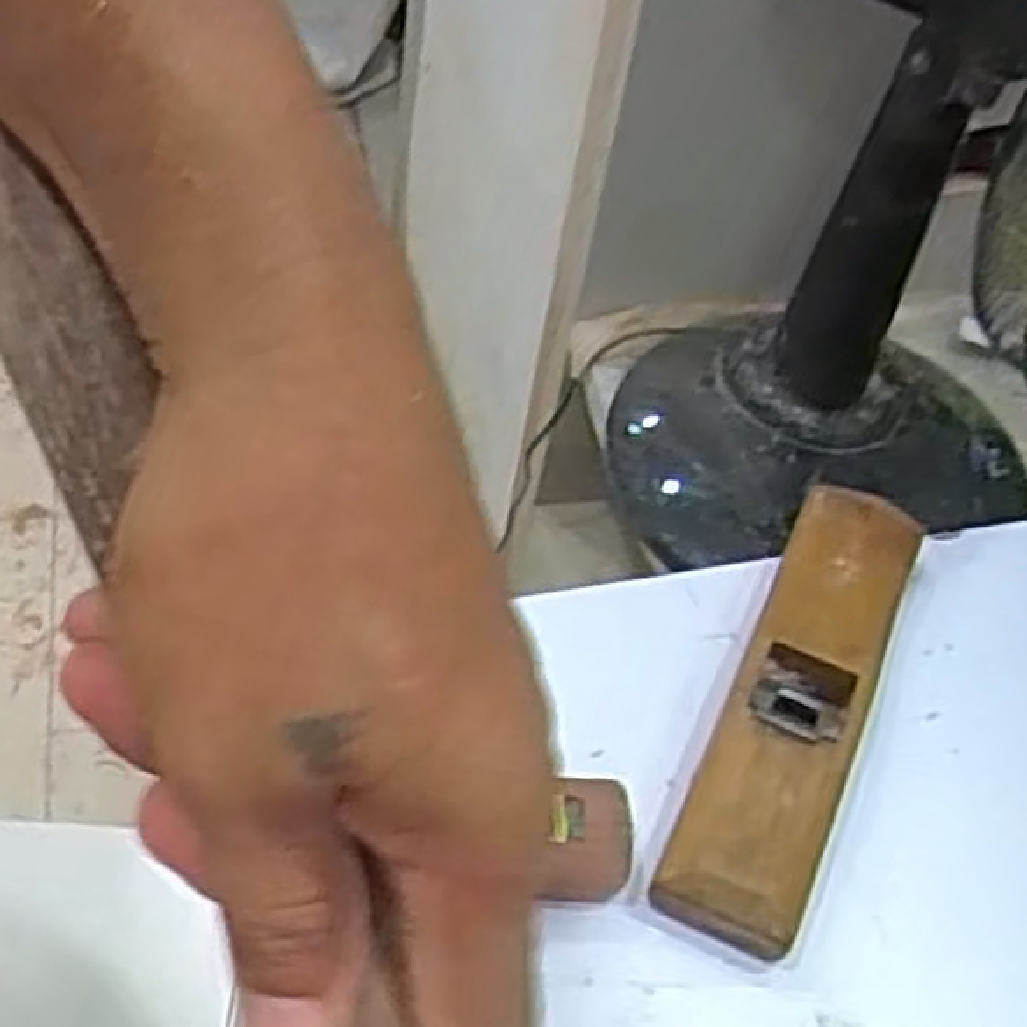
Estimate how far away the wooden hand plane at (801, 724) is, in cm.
57.6
